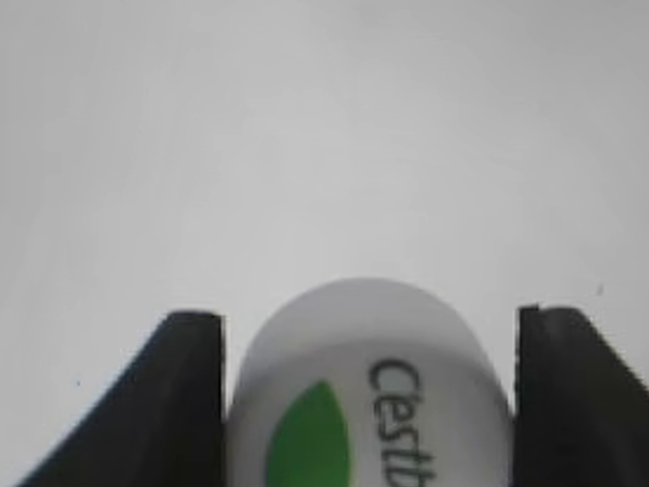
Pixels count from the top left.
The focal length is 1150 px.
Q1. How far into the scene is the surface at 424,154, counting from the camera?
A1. 27.8 centimetres, roughly.

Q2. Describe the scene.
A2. A rounded white object with a green leaf-like shape and dark lettering sits at the bottom of the view, between two dark gripper fingers. Behind it is a plain, pale grey surface with a few tiny dark specks.

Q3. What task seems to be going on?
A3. Gripping or holding a white object

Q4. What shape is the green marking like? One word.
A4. Leaf

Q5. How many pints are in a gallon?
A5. Eight pints

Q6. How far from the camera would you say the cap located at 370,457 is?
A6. I'd estimate 11.8 centimetres.

